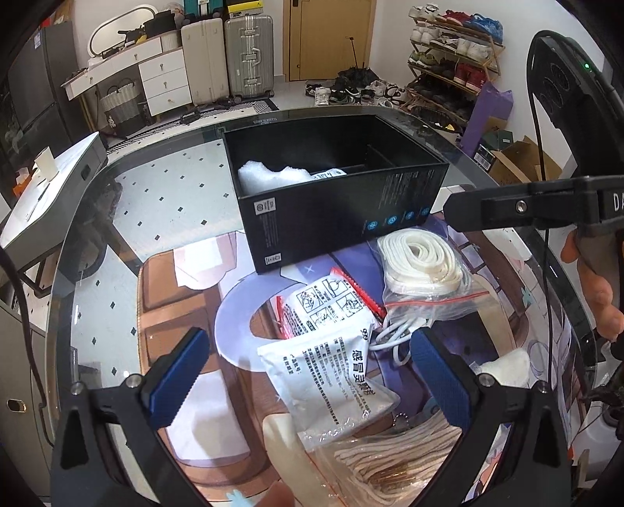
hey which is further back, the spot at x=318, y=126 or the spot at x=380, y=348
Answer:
the spot at x=318, y=126
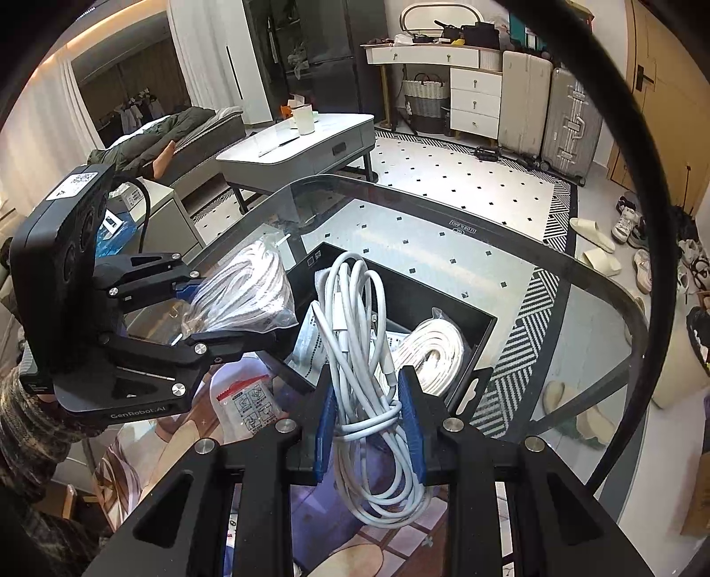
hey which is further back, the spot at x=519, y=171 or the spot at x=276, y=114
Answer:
the spot at x=276, y=114
